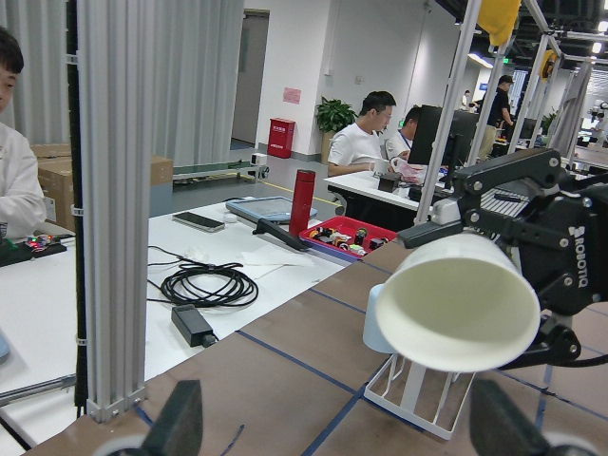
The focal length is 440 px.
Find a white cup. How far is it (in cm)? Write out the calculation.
Pixel: (457, 309)
Edges: (408, 255), (503, 364)
Apparent span = √((503 - 408)² + (364 - 255)²) = 145 px
True span ≈ 8.4 cm
Distance = focal length · true span / apparent span = 440 · 8.4 / 145 = 25.5 cm
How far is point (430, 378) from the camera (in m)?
0.726
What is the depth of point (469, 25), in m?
1.280
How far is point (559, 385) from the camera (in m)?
0.768
